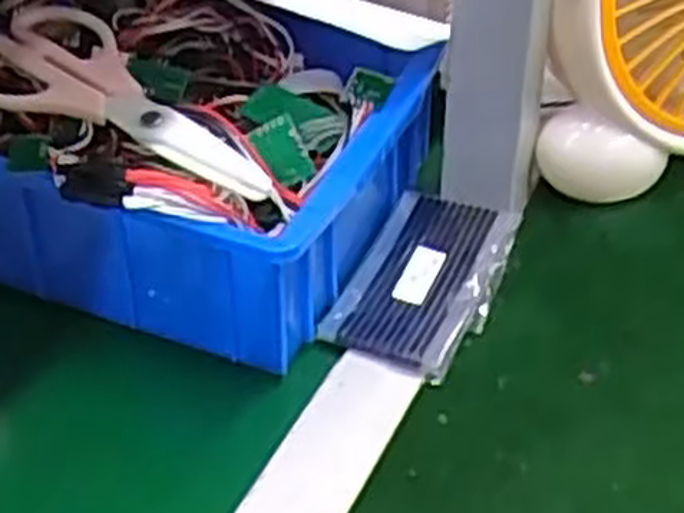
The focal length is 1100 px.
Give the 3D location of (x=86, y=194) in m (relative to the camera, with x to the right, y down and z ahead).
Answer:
(-0.109, -0.027, 0.464)

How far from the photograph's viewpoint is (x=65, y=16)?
1.853 feet

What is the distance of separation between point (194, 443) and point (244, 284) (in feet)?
0.244

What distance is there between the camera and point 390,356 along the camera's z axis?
51.3cm

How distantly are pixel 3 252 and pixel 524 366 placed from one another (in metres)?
0.254

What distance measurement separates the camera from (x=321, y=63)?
1.800 feet

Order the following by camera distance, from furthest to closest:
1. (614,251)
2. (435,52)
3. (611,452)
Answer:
(614,251), (435,52), (611,452)

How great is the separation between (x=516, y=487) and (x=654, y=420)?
0.249 feet

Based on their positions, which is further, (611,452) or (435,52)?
(435,52)

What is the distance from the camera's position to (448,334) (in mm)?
512

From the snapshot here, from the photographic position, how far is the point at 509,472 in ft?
1.521

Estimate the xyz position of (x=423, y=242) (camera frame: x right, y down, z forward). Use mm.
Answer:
(41, -7, 559)

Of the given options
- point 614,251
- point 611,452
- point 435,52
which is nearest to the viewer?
point 611,452

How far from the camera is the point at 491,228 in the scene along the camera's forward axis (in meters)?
0.565

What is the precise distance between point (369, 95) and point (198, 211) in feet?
0.345

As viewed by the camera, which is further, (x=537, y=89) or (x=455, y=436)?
(x=537, y=89)

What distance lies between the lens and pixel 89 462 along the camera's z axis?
0.493 meters

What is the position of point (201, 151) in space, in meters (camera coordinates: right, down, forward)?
(-0.063, -0.048, 0.494)

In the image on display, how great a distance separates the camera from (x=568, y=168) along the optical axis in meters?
0.597

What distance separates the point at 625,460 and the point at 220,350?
0.189 metres

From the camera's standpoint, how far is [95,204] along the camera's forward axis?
0.468m

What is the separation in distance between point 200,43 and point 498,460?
0.264 metres

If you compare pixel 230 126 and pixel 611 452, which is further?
pixel 230 126
